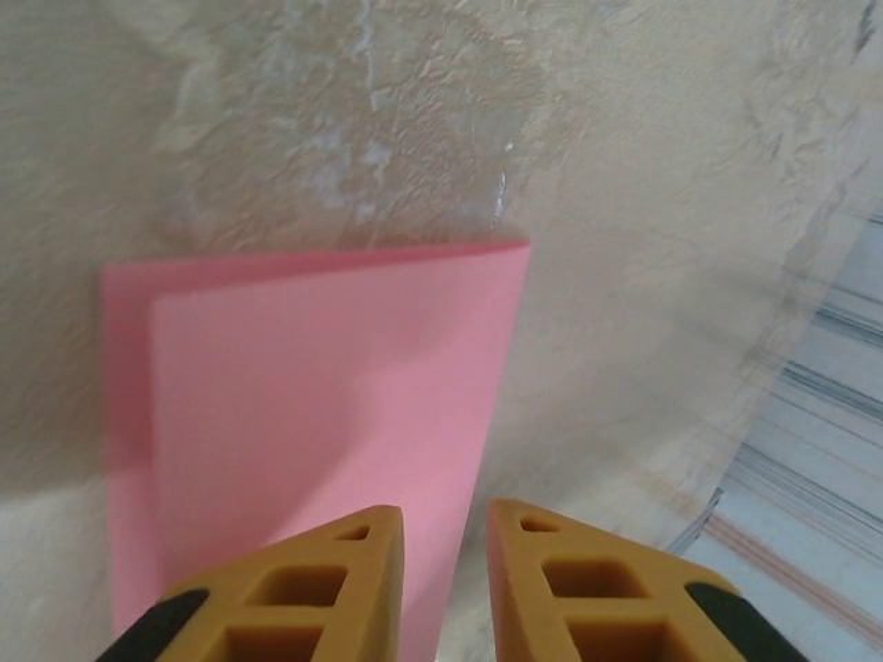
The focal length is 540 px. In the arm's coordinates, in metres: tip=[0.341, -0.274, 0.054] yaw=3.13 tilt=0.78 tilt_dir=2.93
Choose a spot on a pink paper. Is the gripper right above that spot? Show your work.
Pink paper: at (293, 392)
Where the gripper would land: (332, 427)
Gap right in the picture: about -0.007 m
Gap up in the picture: about 0.014 m
Picture right, in the arm's axes = (cos(yaw), sin(yaw)) = (cos(3.13), sin(3.13)) = (-1.000, 0.012)
Picture up, in the arm's axes = (-sin(yaw), cos(yaw)) = (-0.012, -1.000)
Move = gap right * picture right + gap up * picture up = -0.007 * (-1.000, 0.012) + 0.014 * (-0.012, -1.000) = (0.007, -0.014) m
Target = tip + move = (0.341, -0.274) + (0.007, -0.014) = (0.348, -0.288) m
Length of the move = sqrt(0.007^2 + (-0.014)^2) = 0.016 m
Lined up (within 0.02 m)? 0.016 < 0.02, so yes
